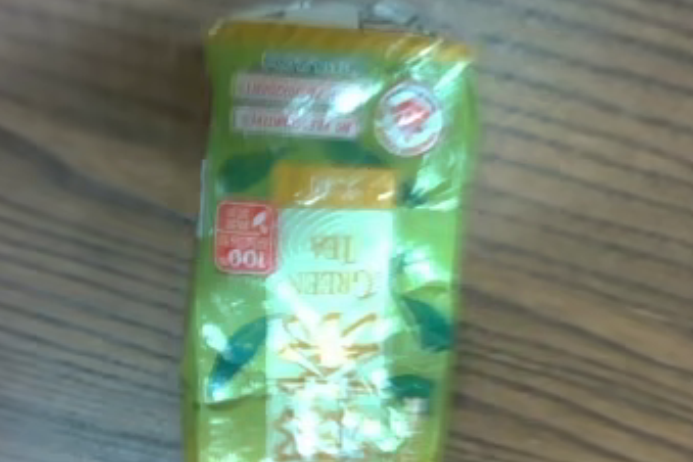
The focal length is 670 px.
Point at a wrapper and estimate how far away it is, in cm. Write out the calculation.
Location: (340, 156)
Endpoints: (192, 296), (457, 316)
Size in pixels = sqrt((457 - 192)**2 + (316 - 296)**2) = 266 px
True size ~ 5.4 cm
Depth = focal length * true size / size in pixels = 670 * 5.4 / 266 = 13.6 cm
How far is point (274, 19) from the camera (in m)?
0.13
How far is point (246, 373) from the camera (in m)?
0.13
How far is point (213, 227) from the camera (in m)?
0.13
